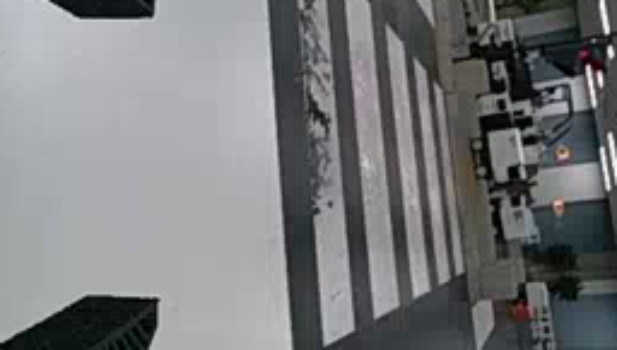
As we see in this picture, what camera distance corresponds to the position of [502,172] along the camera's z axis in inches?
276.40

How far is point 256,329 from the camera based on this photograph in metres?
0.601

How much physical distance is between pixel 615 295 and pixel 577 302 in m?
0.978

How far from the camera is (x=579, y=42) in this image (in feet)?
19.237

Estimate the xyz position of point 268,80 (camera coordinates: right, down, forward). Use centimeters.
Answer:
(-5.2, -12.6, 70.3)

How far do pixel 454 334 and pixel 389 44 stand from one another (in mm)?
2928

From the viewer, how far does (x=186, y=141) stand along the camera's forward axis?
53.4 cm

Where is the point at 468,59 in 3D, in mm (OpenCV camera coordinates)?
(2089, -1508, 6618)

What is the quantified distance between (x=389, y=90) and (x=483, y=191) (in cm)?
409.5

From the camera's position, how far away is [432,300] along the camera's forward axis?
457.9 cm

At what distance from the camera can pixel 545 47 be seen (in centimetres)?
604.8

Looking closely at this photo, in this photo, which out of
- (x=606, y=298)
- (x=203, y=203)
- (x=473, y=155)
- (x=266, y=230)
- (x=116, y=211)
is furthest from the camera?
(x=606, y=298)

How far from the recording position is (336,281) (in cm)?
272.3

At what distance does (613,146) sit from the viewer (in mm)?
10932

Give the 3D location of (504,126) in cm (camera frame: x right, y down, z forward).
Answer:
(340.7, -83.6, 880.3)

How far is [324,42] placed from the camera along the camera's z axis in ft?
9.733

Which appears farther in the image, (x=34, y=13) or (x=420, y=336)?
(x=420, y=336)

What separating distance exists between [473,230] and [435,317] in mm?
2519

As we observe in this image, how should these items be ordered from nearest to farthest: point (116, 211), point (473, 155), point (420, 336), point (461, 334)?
point (116, 211) → point (420, 336) → point (461, 334) → point (473, 155)

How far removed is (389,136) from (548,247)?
1189.7 centimetres

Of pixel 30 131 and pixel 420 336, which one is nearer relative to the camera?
pixel 30 131

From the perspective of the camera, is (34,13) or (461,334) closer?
(34,13)

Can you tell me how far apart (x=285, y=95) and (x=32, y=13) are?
2.083 meters
